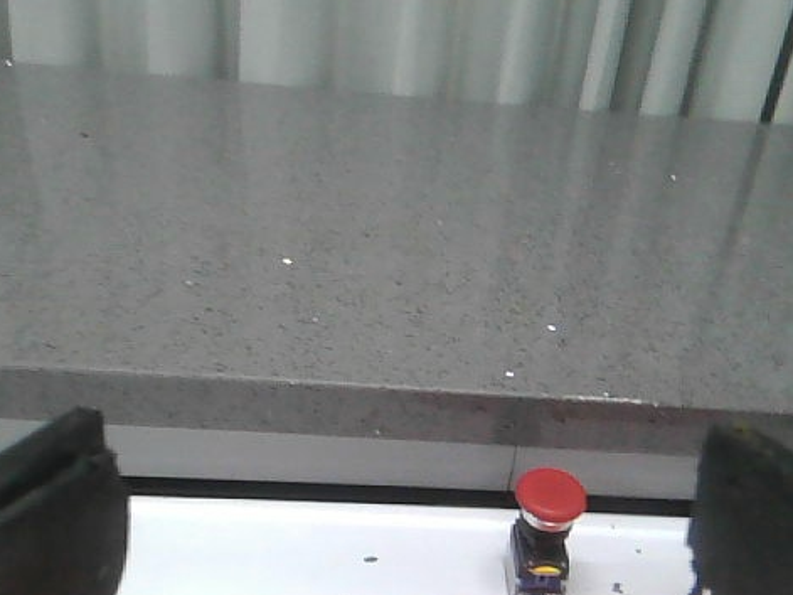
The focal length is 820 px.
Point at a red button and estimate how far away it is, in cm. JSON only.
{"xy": [551, 493], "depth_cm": 45.1}
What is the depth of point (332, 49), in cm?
106.9
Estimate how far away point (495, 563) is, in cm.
50.2
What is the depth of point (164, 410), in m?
0.50
